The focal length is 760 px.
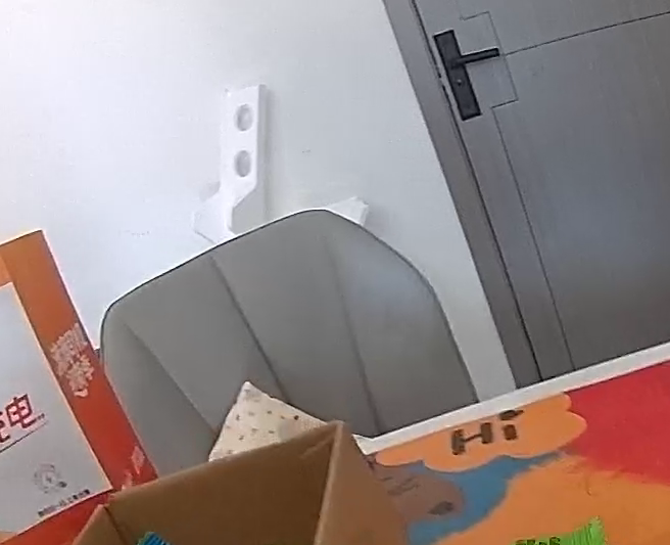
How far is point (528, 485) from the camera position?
42.8cm

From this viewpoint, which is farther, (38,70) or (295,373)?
(38,70)

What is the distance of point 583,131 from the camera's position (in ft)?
5.898

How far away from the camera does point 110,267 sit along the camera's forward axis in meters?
2.084

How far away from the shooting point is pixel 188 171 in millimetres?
1988

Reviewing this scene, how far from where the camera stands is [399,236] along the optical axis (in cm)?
193.6

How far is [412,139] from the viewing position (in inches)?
74.02

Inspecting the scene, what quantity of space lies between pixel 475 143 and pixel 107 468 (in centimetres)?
150.9

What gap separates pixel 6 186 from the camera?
2.084 meters

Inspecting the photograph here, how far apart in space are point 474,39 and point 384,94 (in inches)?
10.07

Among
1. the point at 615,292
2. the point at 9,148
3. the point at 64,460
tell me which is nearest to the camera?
the point at 64,460

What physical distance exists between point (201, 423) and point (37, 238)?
0.462 meters

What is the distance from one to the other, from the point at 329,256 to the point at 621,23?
44.75 inches

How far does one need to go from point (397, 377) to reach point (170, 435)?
305 mm

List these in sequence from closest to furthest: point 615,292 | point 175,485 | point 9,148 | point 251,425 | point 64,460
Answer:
point 175,485 < point 64,460 < point 251,425 < point 615,292 < point 9,148

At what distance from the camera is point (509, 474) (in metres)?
0.449

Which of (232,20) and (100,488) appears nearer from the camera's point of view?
(100,488)

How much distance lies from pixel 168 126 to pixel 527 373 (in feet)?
3.810

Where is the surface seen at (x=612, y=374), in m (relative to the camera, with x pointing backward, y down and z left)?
(-0.532, 0.073, -0.203)

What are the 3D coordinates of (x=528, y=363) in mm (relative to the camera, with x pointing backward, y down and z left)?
(-1953, 236, -508)

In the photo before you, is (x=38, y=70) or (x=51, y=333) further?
(x=38, y=70)

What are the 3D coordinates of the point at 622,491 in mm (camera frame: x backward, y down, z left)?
(-379, 117, -155)

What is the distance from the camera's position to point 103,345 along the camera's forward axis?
0.947 metres
